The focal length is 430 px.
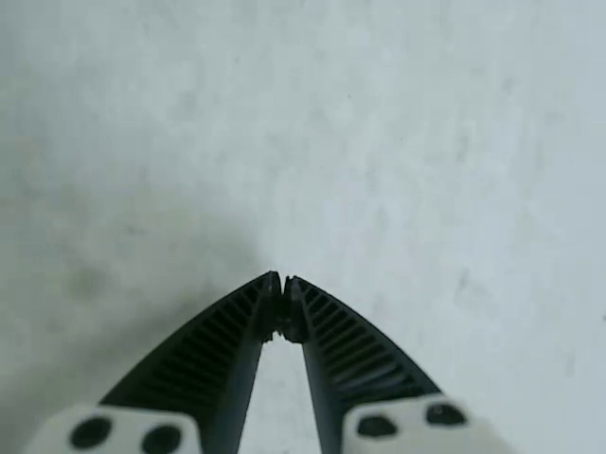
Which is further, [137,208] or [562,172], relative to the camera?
[562,172]

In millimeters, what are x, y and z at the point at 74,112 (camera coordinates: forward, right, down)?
(128, -71, -34)

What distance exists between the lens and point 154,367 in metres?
0.092

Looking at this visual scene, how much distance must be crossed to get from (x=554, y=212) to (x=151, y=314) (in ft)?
0.572

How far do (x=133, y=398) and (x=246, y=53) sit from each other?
11.2cm

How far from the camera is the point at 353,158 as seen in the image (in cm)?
16.0

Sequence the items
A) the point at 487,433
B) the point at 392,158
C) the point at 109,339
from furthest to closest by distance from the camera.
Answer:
the point at 392,158
the point at 109,339
the point at 487,433

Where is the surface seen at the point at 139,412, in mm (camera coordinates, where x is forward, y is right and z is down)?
(78, -31, 34)

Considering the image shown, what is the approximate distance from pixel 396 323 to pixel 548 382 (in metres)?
0.083

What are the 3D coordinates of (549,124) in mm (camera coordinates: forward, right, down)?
(196, 108, -47)

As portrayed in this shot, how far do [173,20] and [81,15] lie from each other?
0.027m

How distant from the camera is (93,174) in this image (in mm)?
129

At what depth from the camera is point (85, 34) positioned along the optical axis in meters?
0.130

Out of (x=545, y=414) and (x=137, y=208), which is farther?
(x=545, y=414)

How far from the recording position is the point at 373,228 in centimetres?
16.1

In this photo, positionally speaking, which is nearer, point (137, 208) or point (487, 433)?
point (487, 433)

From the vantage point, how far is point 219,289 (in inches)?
5.47

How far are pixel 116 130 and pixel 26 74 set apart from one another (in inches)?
1.11

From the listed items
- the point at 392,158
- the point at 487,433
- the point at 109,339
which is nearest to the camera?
the point at 487,433

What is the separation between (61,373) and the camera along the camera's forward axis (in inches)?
4.85

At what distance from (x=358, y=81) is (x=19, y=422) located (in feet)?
0.502

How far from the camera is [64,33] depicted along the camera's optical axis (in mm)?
128

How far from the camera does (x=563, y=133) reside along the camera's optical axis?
0.651 ft
